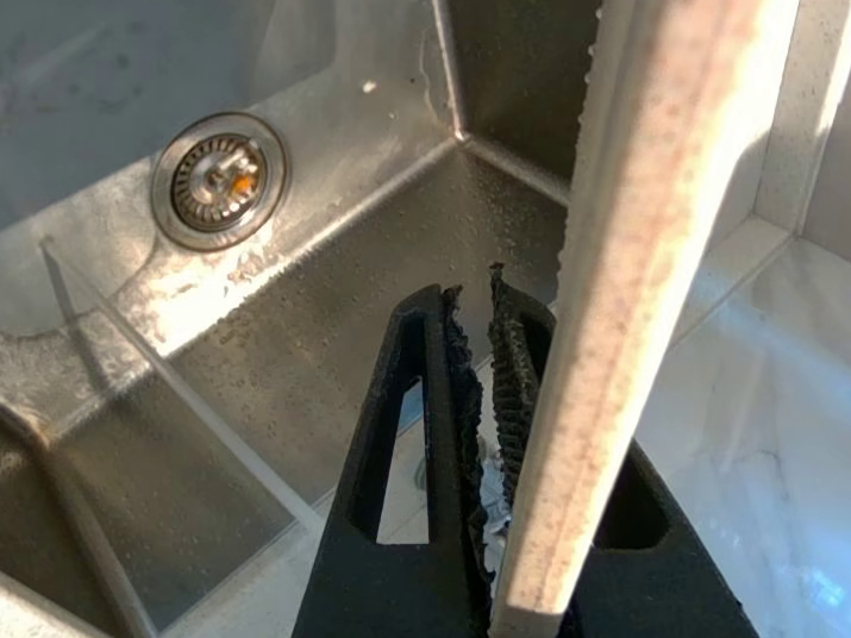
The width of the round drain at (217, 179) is 11.8 cm.
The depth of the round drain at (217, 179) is 60.7 cm.
